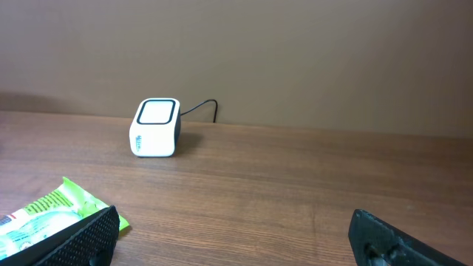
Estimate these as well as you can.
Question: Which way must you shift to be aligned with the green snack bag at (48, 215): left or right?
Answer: Left

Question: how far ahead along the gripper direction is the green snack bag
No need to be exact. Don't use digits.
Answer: One hundred forty-one millimetres

